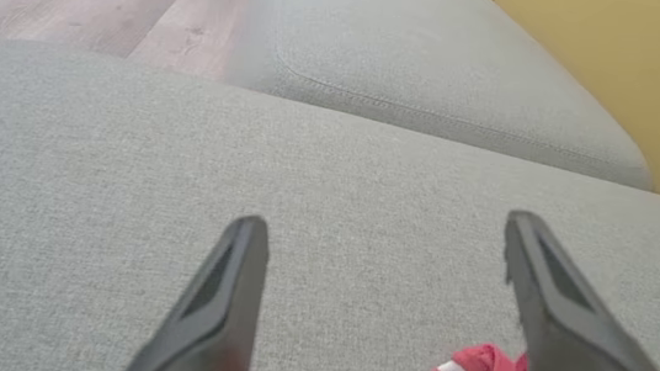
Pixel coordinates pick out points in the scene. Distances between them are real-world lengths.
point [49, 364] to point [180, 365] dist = 7.7 in
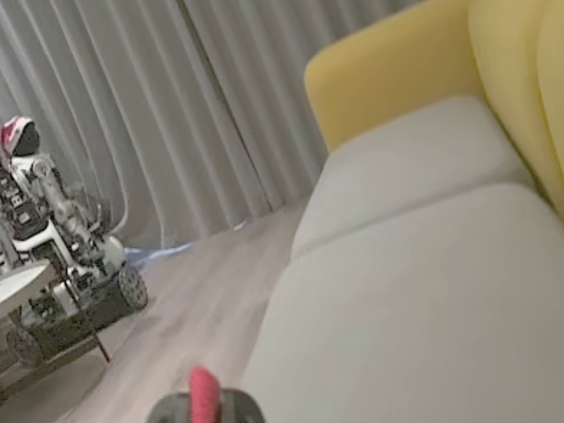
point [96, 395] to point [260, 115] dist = 70.0 in
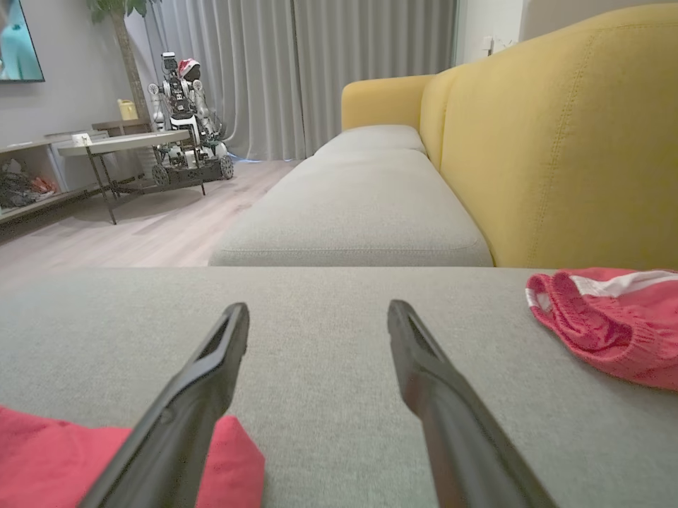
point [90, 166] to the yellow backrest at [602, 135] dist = 111.0 in
